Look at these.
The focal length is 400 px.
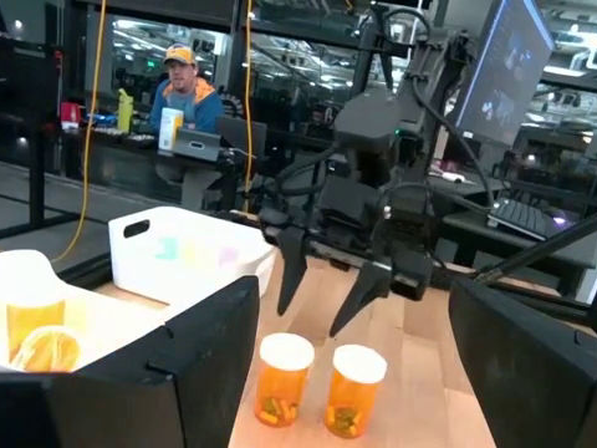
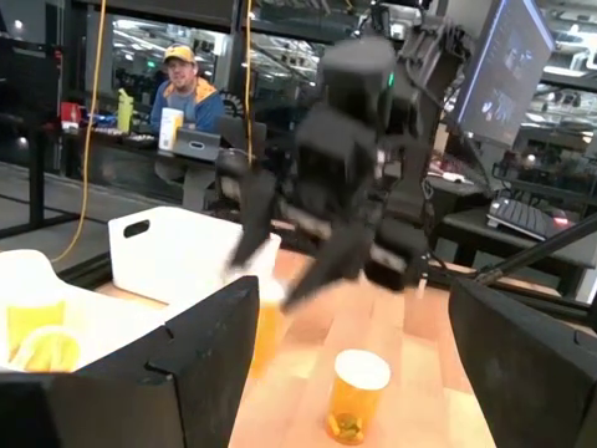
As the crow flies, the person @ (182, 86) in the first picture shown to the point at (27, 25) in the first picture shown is 2.33 m.
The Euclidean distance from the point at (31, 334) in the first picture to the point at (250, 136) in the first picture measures 2.24 m.
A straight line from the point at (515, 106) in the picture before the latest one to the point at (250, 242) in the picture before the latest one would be 1.02 m long.
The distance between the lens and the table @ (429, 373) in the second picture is 0.46 m.
